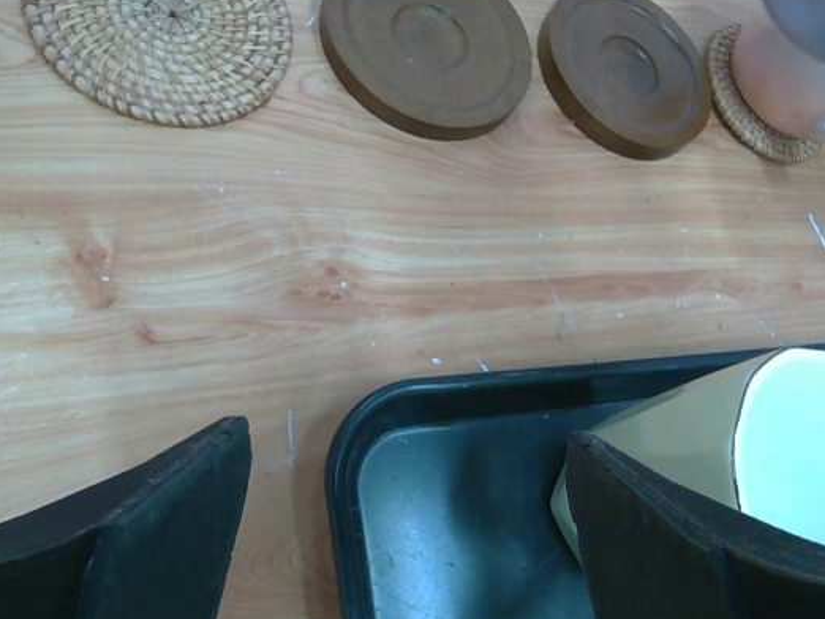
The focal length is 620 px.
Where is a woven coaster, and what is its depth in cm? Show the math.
Position in the image: (166, 51)
Endpoints: (41, 52), (290, 52)
Apparent span = 290 − 41 = 249 px
Physical span ≈ 10.0 cm
Depth = focal length × physical span ÷ apparent span = 620 × 10.0 ÷ 249 = 24.9 cm
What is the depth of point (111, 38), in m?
0.251
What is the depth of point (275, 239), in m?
0.257
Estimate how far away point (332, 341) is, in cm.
25.4
